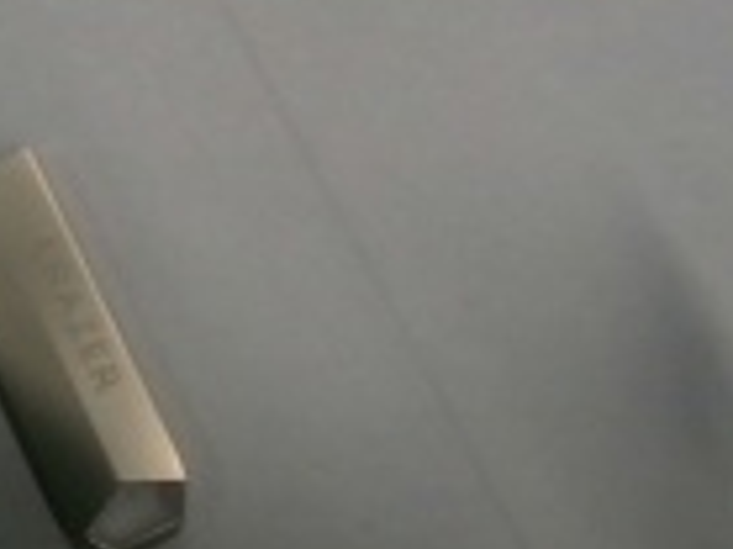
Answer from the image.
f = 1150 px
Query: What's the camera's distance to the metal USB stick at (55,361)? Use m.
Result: 0.107 m
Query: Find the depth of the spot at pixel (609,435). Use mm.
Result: 116 mm
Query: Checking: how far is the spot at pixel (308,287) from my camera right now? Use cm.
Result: 11.3 cm
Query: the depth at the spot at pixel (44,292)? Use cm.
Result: 10.7 cm
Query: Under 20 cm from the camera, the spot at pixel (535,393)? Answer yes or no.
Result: Yes
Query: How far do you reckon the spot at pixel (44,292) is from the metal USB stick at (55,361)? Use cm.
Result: 0.7 cm
